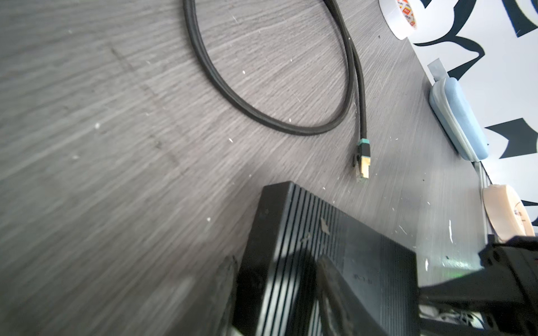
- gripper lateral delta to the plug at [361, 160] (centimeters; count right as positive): +8.2
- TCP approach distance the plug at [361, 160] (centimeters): 9.4
